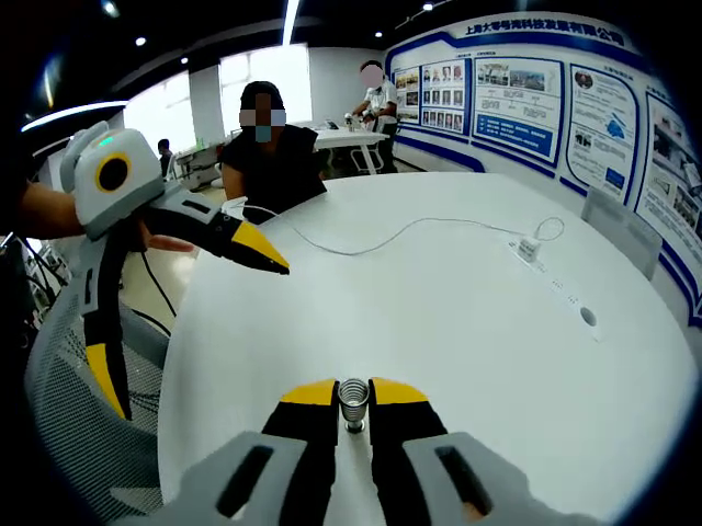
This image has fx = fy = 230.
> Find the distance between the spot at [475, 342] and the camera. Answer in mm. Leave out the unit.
226
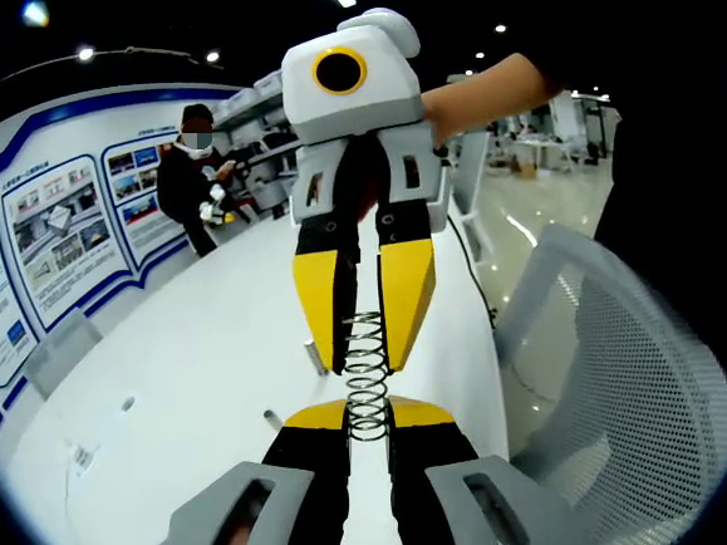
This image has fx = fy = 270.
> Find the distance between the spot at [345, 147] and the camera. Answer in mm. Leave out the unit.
141
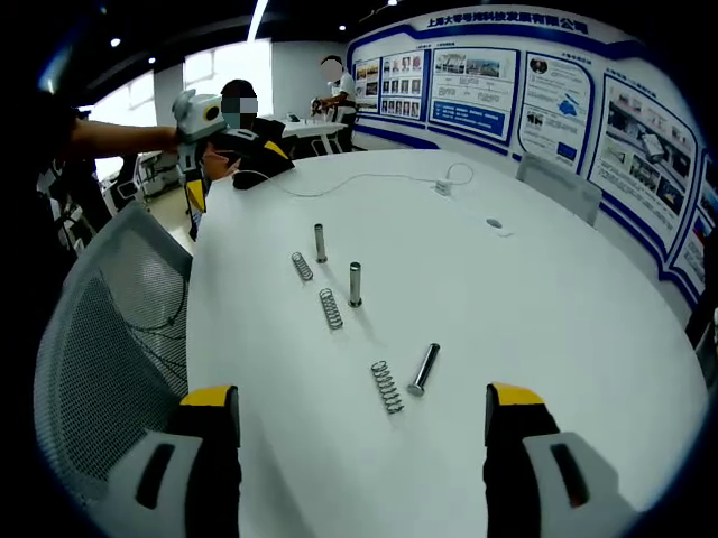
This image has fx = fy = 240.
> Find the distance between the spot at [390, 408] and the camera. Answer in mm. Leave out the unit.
189
